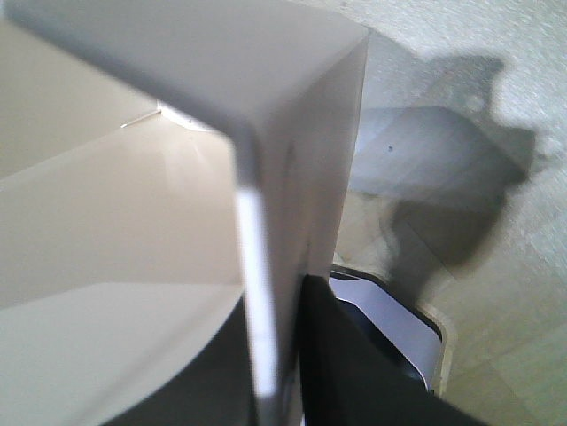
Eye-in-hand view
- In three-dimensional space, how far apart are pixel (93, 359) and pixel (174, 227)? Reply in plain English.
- Estimated: 13.3 cm.
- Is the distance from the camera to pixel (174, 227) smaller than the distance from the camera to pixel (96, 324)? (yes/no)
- No
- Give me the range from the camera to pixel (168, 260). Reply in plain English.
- Looks like 32.0 cm.
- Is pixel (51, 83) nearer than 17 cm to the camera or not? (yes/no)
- No
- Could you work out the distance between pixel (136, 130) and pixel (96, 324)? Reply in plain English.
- Best guess: 30.6 cm.
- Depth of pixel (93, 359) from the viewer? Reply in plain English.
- The depth is 24.0 cm.
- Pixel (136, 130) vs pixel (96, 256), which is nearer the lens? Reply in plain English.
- Should be pixel (96, 256).
